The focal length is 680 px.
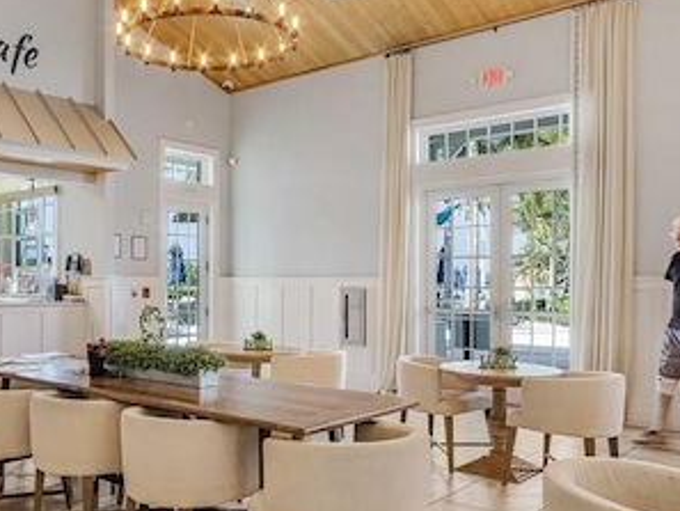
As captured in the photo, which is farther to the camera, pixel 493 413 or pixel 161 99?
pixel 161 99

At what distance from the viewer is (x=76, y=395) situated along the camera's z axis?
345 cm

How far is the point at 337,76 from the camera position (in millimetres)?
8487

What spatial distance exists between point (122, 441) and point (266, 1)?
571 cm

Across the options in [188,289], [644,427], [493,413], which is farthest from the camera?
[188,289]

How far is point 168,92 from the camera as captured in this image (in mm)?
8642

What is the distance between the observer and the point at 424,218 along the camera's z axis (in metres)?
7.83

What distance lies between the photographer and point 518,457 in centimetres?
523

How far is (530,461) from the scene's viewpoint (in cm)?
514

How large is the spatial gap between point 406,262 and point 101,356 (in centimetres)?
454

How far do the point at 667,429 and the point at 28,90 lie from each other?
695cm

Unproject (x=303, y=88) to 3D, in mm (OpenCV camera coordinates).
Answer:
(-515, -2119, 8773)

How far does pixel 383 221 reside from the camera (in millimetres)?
7832

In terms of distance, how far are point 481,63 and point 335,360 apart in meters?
3.93

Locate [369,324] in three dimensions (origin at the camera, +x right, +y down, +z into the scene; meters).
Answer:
(0.31, 0.82, 8.07)

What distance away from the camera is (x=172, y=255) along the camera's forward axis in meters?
8.74

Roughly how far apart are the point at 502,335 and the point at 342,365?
2.65 m

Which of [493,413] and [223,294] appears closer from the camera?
[493,413]

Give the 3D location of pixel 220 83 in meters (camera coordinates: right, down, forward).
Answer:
(-1.67, -2.34, 9.24)

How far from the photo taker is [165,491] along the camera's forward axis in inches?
107

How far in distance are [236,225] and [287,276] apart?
3.82 ft

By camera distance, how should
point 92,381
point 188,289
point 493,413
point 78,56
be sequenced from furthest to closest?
point 188,289
point 78,56
point 493,413
point 92,381

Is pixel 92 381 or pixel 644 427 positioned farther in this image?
pixel 644 427
